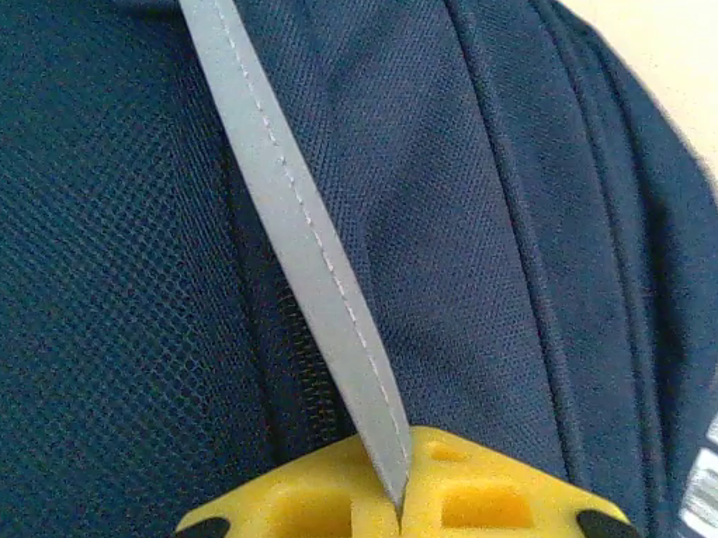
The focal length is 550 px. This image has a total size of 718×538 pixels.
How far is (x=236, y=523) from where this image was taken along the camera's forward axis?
2.55 inches

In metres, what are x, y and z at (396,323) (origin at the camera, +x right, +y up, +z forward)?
(0.007, -0.010, 0.102)

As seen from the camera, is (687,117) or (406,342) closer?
(406,342)

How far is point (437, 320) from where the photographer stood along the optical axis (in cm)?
10.5

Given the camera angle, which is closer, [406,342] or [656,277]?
[406,342]

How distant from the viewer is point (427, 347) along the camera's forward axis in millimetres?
103

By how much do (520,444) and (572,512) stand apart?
0.044m

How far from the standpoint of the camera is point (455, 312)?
0.349 ft

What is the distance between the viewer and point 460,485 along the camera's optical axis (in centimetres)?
7.2

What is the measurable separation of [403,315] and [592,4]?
567 mm

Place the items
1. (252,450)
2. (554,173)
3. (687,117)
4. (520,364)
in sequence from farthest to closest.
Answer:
1. (687,117)
2. (554,173)
3. (520,364)
4. (252,450)

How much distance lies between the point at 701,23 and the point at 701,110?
0.083 m

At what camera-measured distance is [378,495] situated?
0.229 feet

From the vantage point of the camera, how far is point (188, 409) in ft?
0.293

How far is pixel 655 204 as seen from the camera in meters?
0.149

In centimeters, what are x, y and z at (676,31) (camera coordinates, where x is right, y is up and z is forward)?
(30.1, 22.5, 49.3)

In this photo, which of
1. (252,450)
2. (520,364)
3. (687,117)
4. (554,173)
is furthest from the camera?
(687,117)

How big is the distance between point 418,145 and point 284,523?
0.072m

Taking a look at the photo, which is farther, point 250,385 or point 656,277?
point 656,277

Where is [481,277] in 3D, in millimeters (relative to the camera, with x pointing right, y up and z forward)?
(25, -2, 110)

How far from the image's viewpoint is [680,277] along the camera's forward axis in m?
0.147

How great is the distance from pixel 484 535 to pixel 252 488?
1.18 inches
